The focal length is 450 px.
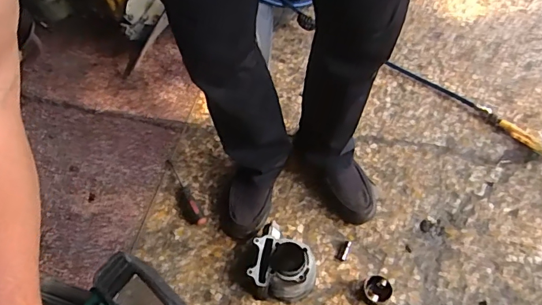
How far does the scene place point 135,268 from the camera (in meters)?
0.499

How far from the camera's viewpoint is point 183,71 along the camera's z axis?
45.60 inches

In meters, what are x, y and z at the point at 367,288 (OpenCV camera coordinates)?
(0.178, 0.255, 0.868)

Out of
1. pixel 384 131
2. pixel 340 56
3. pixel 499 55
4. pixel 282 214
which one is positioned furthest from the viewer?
pixel 499 55

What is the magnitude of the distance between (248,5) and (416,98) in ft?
2.119

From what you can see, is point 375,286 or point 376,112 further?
point 376,112

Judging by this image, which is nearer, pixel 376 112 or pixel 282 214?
pixel 282 214

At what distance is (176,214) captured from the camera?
955mm

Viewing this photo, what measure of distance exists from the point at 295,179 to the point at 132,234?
37.0 cm

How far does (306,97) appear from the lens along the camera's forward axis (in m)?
0.884

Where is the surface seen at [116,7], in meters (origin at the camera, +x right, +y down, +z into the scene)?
(-0.440, -0.411, 1.227)

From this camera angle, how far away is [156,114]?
1107 mm

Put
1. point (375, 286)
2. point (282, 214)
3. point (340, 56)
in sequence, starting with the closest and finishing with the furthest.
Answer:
point (340, 56) → point (375, 286) → point (282, 214)

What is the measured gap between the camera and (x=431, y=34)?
1.258 metres

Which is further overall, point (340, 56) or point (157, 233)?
point (157, 233)

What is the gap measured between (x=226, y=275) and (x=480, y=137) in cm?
66.2

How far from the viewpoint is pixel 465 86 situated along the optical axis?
1.156 meters

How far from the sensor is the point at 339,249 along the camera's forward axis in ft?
3.048

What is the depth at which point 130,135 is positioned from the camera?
1.076 metres

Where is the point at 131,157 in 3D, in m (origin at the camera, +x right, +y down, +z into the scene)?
(-0.331, 0.012, 1.038)

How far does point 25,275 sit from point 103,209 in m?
0.696

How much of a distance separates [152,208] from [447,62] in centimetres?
84.3

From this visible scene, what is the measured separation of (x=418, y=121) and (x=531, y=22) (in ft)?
1.624
